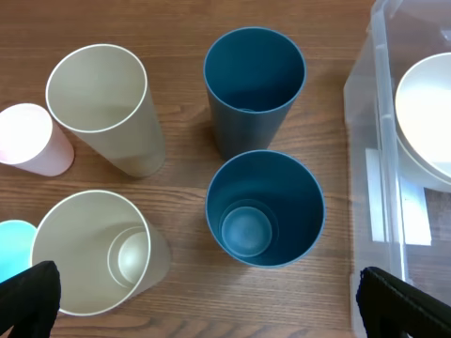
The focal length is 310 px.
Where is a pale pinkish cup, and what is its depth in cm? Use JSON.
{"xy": [27, 144], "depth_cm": 36.5}
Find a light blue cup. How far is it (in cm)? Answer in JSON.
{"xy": [0, 257], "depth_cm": 33.7}
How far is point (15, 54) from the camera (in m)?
0.484
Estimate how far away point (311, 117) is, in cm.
43.4
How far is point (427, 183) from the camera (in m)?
0.362
